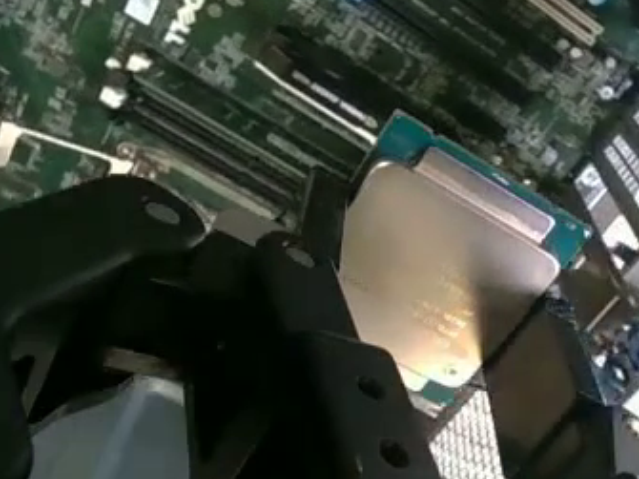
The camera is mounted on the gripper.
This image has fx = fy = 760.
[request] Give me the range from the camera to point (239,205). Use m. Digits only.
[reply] 0.393
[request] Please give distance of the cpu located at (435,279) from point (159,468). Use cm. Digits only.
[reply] 29.8
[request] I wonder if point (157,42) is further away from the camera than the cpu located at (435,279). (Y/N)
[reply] Y
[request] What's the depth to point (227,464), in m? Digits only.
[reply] 0.093
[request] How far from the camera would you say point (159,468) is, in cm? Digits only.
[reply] 40.0
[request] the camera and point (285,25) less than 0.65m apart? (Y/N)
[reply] Y
